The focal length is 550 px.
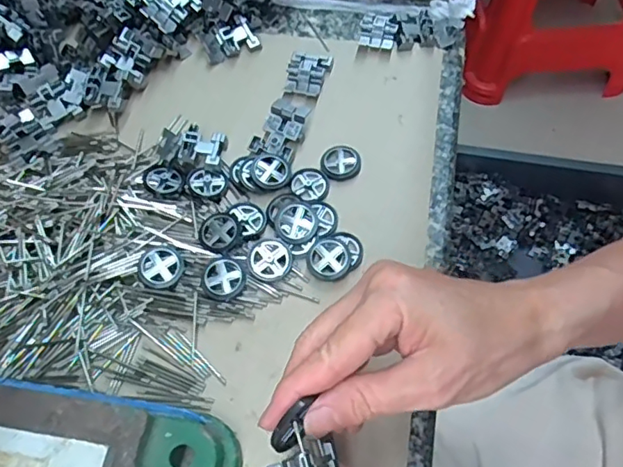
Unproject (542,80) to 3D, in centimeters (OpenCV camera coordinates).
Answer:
(52.5, -34.8, 125.3)

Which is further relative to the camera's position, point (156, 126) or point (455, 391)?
point (156, 126)

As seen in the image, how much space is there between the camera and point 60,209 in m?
0.365

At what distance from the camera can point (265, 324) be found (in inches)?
13.08

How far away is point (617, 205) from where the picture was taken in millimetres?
976

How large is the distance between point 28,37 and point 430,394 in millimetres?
402

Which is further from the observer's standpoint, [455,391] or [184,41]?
[184,41]

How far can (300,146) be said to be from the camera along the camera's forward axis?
15.57 inches

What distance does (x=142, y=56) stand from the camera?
42.6 centimetres

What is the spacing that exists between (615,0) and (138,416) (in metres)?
1.546

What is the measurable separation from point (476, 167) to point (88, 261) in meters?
0.790

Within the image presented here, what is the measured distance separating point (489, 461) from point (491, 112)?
3.299ft

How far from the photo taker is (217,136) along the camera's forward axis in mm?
393

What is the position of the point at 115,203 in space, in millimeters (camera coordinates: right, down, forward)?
(-129, -20, 365)

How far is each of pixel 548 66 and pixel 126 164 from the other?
1113mm

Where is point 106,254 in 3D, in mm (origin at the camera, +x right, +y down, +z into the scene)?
(-129, 13, 348)

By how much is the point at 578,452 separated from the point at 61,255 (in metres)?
0.406

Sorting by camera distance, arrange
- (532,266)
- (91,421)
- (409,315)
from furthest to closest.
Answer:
(532,266) > (91,421) > (409,315)

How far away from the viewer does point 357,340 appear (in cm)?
22.9

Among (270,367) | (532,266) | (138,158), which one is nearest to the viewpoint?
(270,367)

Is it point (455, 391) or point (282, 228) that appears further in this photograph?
point (282, 228)

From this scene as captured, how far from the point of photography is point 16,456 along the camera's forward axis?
25.0 centimetres

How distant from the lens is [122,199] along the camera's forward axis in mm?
368
